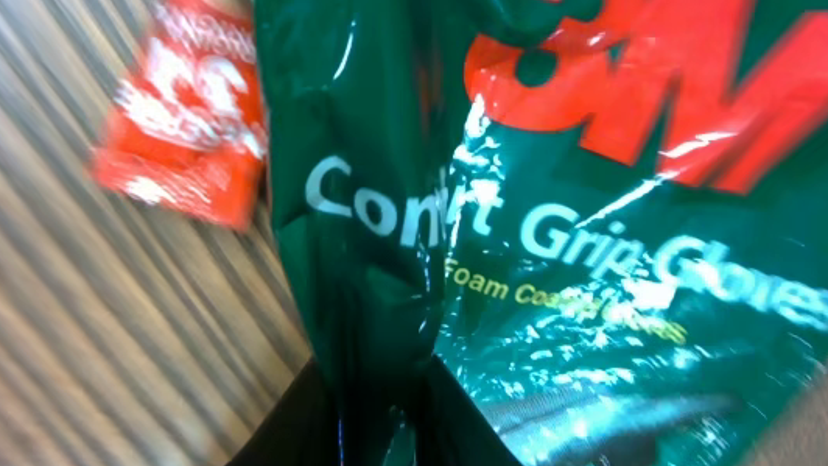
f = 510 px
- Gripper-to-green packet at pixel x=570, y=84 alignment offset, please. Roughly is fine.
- The offset is 0.05 metres to the right and 0.04 metres up.
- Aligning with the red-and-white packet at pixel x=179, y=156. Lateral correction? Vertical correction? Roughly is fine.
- 0.04 metres to the left and 0.03 metres up should do it.
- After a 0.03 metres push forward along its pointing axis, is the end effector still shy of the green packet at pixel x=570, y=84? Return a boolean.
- True
